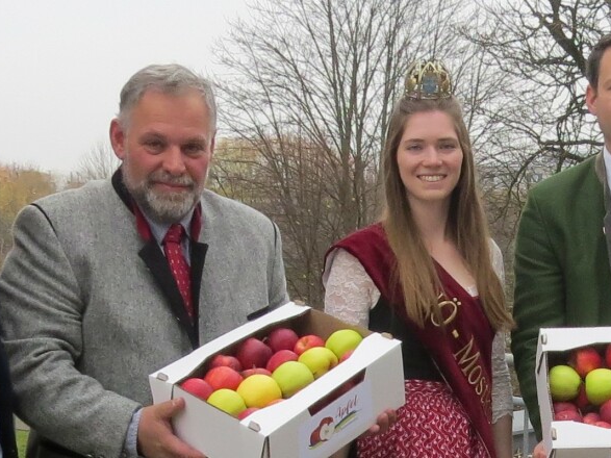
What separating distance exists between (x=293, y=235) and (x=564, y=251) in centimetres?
1793

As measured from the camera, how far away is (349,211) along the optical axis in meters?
21.2

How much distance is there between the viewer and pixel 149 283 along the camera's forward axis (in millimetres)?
2746

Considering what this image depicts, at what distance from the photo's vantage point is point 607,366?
246 centimetres

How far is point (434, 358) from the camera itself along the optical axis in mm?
2975

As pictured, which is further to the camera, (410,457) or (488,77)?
(488,77)

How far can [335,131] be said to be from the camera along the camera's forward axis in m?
22.2

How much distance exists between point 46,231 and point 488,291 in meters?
1.37

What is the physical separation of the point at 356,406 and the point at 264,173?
1962 centimetres

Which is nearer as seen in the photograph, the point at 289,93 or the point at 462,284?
the point at 462,284

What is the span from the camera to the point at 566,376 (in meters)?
2.42

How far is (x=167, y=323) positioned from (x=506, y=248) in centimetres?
1274

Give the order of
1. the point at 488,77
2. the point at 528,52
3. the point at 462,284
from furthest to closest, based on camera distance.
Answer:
the point at 488,77
the point at 528,52
the point at 462,284

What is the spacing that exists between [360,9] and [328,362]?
2144 centimetres

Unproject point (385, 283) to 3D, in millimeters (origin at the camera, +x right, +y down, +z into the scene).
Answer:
(247, 168, 2992)

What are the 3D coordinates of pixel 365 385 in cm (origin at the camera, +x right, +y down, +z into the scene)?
(15, 38, 237)

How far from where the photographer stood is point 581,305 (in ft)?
9.57

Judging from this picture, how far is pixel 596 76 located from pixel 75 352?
172 centimetres

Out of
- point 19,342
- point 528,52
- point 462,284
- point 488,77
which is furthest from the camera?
point 488,77

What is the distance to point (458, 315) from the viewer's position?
302 centimetres

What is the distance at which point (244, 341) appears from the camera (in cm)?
248

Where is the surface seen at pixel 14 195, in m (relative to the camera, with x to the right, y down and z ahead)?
(-8.05, -0.94, 27.88)
